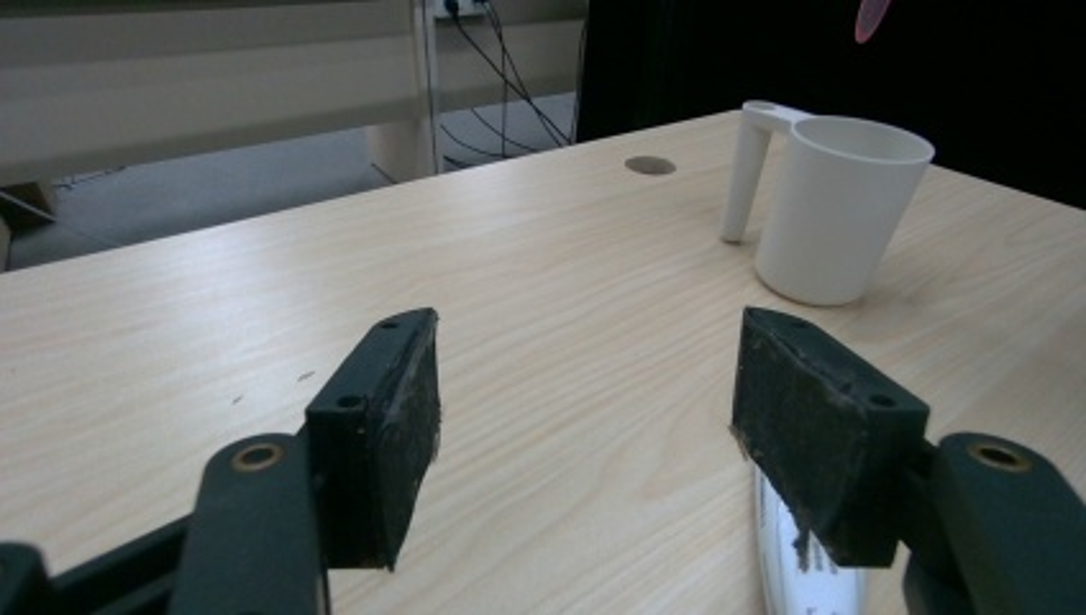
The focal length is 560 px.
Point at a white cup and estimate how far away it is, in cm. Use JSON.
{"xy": [856, 160], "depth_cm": 28.7}
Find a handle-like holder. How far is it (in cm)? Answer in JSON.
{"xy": [772, 119], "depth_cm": 34.4}
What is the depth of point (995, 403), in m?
0.280
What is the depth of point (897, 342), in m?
0.320
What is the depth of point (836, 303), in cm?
34.2
